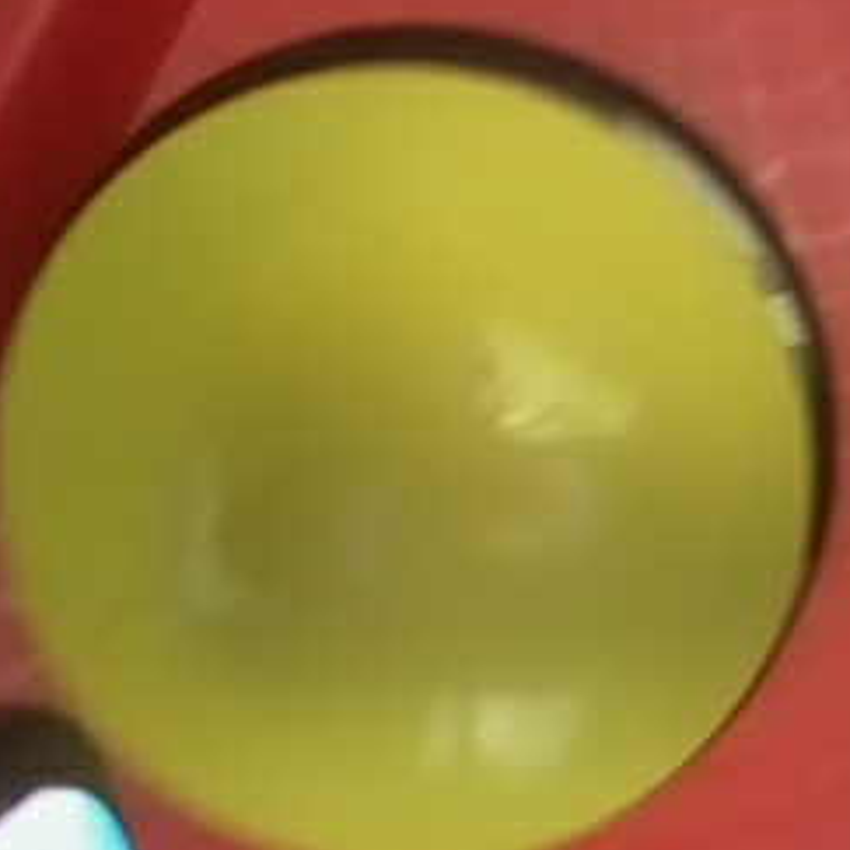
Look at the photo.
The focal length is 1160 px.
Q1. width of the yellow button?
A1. I'd say 7.0 cm.

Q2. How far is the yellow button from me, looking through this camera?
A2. Maybe 9.9 cm.

